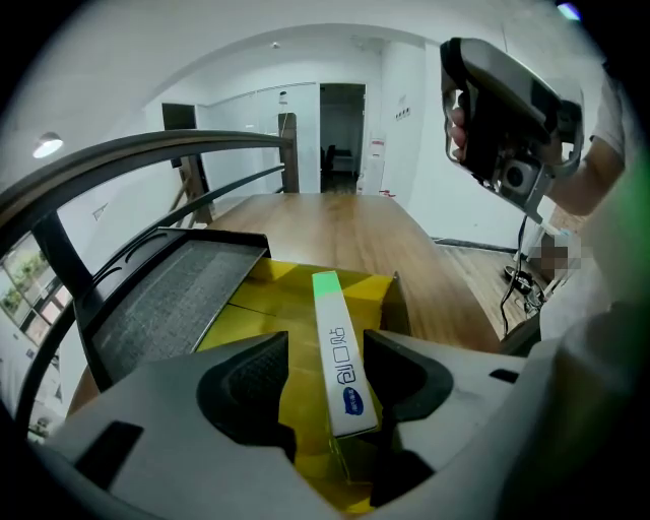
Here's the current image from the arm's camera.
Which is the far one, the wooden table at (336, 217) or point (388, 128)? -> point (388, 128)
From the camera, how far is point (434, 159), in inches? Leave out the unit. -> 54.2
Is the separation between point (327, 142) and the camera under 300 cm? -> No.
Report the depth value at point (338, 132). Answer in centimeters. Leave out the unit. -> 474.2
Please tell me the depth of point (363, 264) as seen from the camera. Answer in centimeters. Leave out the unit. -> 27.3
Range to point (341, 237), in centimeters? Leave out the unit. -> 34.9
